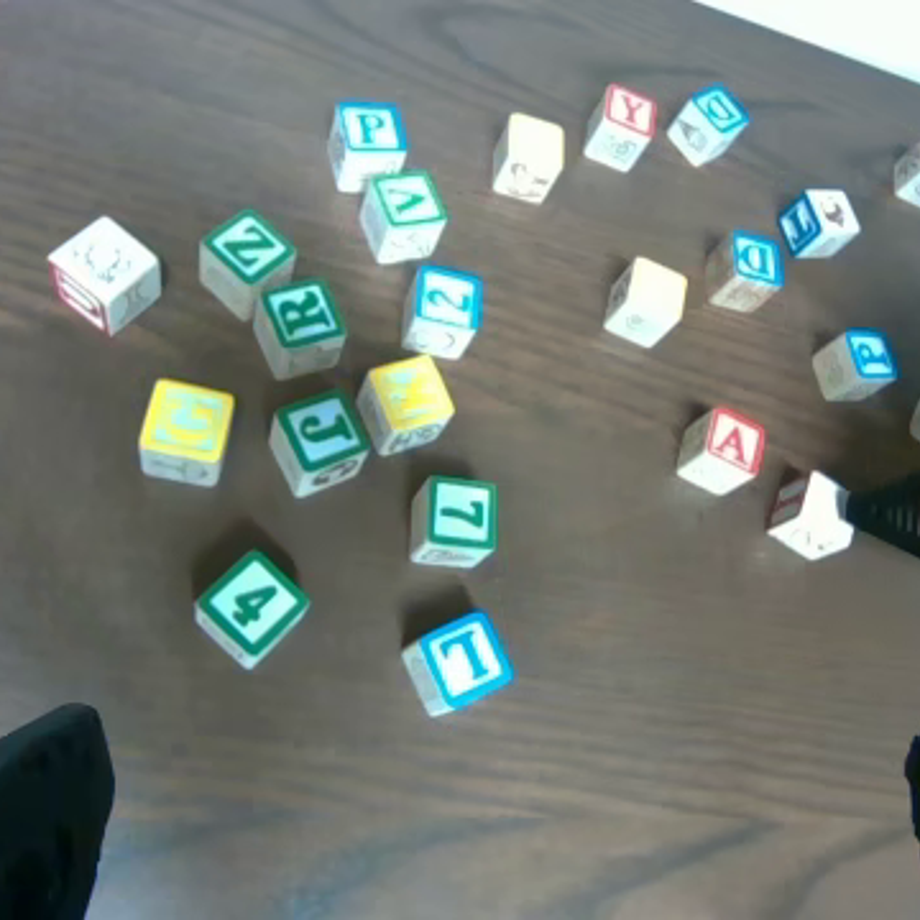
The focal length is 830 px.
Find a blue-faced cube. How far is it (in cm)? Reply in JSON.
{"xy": [443, 297], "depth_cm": 38.2}
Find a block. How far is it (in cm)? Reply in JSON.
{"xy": [103, 267], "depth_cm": 33.4}
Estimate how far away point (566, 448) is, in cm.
41.2
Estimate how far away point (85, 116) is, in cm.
39.1
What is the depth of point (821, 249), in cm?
50.5
